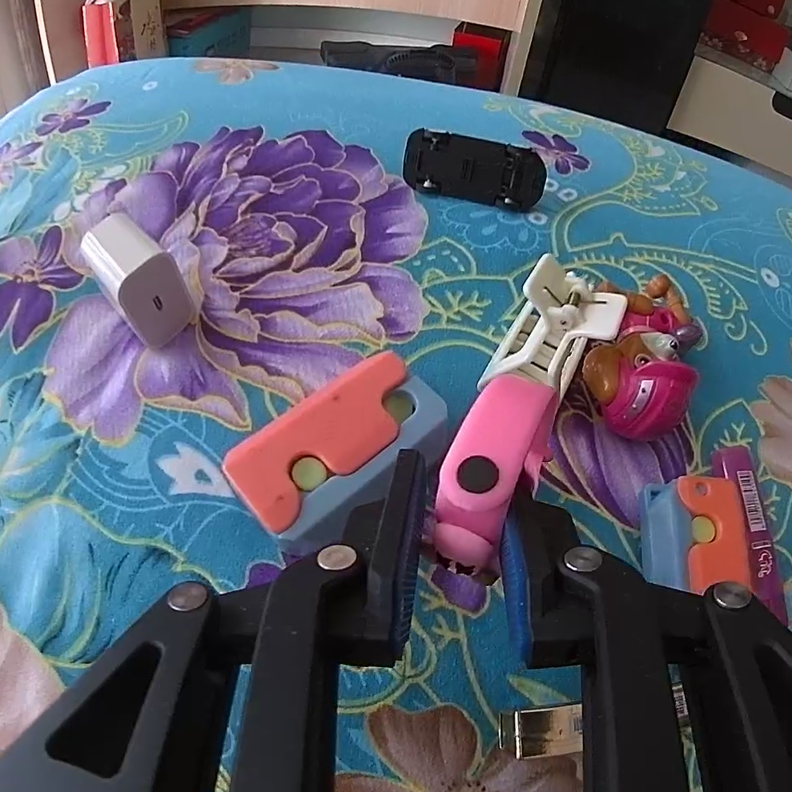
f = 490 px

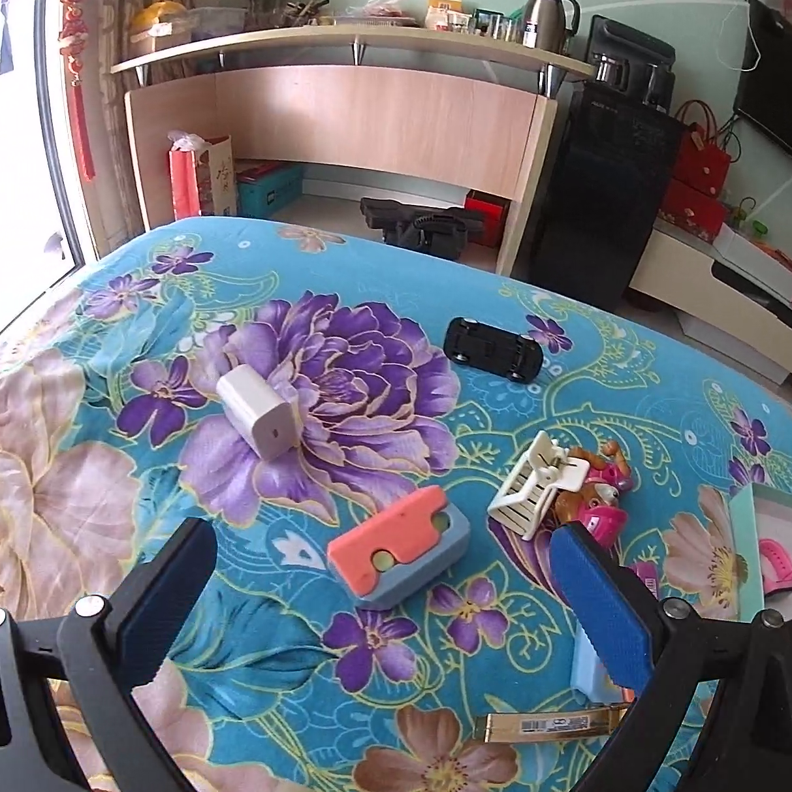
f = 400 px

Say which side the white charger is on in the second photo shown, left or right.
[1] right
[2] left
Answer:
2
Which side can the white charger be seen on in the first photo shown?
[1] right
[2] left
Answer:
2
